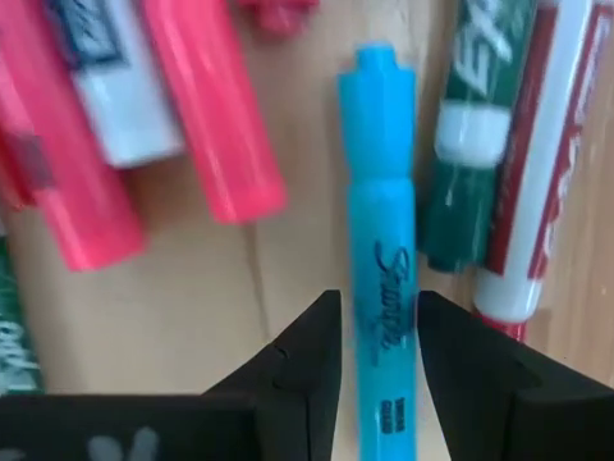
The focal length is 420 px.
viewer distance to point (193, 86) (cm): 9
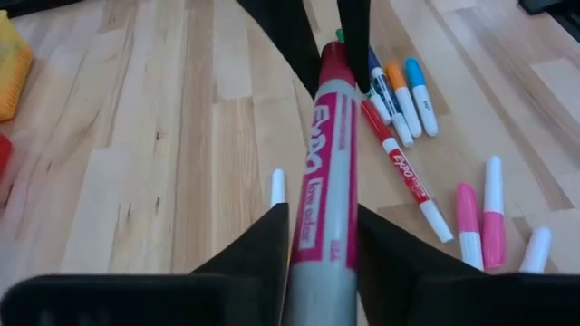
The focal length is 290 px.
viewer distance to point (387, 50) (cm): 31
